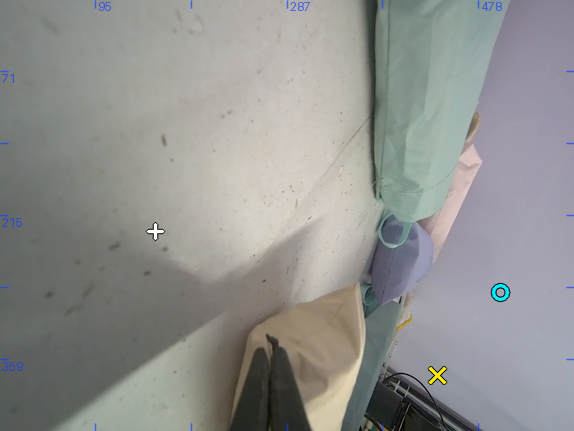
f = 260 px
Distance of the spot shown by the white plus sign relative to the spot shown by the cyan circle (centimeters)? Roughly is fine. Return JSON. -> {"result_cm": 79}
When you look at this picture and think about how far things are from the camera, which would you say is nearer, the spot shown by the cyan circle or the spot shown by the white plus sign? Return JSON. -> {"result": "spot shown by the white plus sign"}
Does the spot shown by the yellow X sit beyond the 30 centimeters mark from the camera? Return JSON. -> {"result": true}
